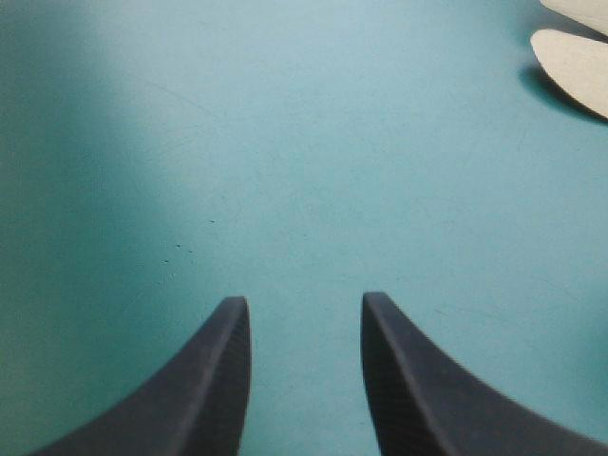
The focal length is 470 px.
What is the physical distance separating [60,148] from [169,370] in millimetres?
360

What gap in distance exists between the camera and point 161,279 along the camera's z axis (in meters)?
0.31

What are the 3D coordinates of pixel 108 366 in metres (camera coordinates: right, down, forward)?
(-0.112, 0.095, 0.277)

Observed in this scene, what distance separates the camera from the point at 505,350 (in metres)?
0.27

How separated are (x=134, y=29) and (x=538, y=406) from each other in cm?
47.8

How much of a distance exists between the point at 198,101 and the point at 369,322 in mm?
352

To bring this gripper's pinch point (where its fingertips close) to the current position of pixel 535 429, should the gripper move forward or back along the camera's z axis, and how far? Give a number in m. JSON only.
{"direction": "back", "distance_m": 0.058}

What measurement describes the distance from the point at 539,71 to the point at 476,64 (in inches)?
2.11

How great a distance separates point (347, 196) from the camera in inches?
13.55

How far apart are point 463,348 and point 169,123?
287 millimetres

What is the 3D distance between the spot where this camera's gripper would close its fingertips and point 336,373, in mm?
161

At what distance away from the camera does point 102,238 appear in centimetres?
33.2

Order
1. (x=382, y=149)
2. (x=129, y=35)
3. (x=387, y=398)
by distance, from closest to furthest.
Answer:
1. (x=387, y=398)
2. (x=382, y=149)
3. (x=129, y=35)

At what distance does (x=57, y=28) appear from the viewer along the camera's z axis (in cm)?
50.0

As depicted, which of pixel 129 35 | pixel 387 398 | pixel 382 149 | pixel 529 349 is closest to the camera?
pixel 387 398

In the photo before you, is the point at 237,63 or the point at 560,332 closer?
the point at 560,332

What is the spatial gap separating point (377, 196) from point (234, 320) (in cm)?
25.4

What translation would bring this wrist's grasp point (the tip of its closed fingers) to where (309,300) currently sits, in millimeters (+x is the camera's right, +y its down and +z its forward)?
(4, 29, 175)

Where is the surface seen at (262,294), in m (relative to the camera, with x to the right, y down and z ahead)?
(-0.024, 0.058, 0.298)

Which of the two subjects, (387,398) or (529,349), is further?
(529,349)

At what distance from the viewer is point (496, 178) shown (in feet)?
1.14

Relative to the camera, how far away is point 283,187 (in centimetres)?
35.2

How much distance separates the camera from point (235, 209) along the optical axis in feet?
1.12

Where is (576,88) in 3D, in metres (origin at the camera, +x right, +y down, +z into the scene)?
(0.228, -0.096, 0.393)

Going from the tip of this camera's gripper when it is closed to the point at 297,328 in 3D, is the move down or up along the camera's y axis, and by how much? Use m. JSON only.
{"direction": "down", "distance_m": 0.043}

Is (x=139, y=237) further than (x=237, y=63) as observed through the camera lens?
No

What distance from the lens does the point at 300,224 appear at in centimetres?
33.1
